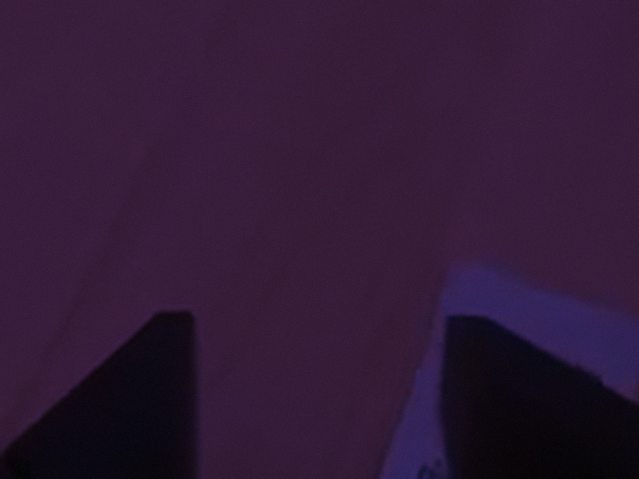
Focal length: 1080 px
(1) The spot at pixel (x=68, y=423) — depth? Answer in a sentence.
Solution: The camera sees the spot at pixel (x=68, y=423) at a depth of 3.1 in.
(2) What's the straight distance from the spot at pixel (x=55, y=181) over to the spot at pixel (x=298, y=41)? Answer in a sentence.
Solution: The spot at pixel (x=55, y=181) and the spot at pixel (x=298, y=41) sit about 1.8 in from each other.
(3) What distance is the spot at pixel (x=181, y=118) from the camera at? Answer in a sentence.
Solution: In this image, the depth of the spot at pixel (x=181, y=118) is roughly 6.6 in.
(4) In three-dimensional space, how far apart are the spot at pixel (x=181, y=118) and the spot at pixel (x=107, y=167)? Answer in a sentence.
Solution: A straight line from the spot at pixel (x=181, y=118) to the spot at pixel (x=107, y=167) would be 0.6 in long.
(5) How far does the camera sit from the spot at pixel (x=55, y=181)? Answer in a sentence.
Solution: The spot at pixel (x=55, y=181) has a depth from the camera of 6.3 in.
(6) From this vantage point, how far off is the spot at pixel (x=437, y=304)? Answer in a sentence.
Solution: The spot at pixel (x=437, y=304) is at a depth of 6.5 in.
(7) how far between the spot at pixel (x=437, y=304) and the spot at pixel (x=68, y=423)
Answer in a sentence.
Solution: Going straight from the spot at pixel (x=437, y=304) to the spot at pixel (x=68, y=423) covers 3.7 in.
